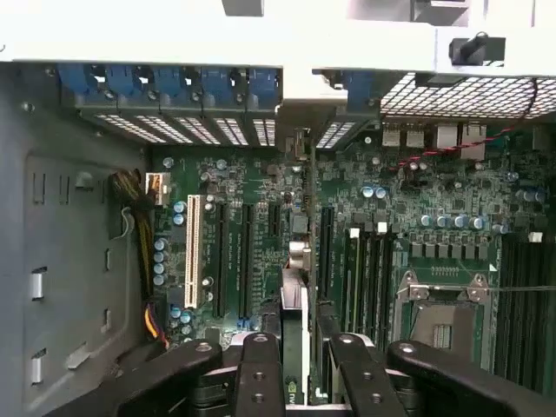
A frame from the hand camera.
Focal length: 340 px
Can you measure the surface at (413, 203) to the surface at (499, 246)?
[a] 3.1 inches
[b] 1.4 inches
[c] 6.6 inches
a
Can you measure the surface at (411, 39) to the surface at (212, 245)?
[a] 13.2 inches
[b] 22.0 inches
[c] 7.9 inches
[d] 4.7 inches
c
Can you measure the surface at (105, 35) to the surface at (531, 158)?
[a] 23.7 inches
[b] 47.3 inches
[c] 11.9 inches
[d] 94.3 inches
c
